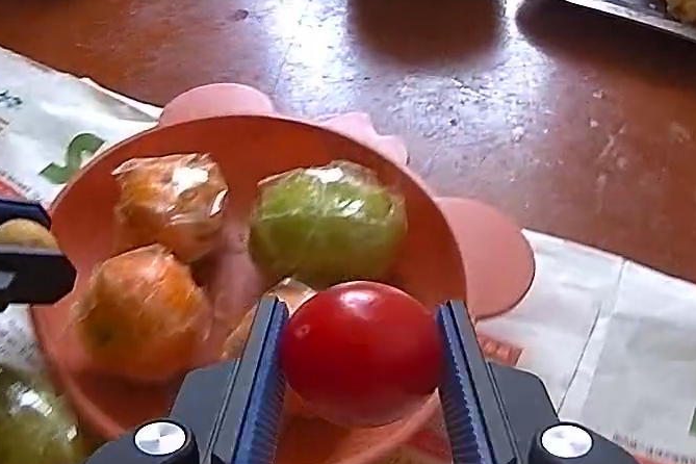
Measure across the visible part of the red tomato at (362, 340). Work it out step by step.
True span ≈ 2.6 cm
Endpoints: (362, 282), (362, 427)
Span in the image = 427 − 282 = 145 px
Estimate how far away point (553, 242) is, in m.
0.228
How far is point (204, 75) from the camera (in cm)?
31.3
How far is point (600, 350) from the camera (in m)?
0.195
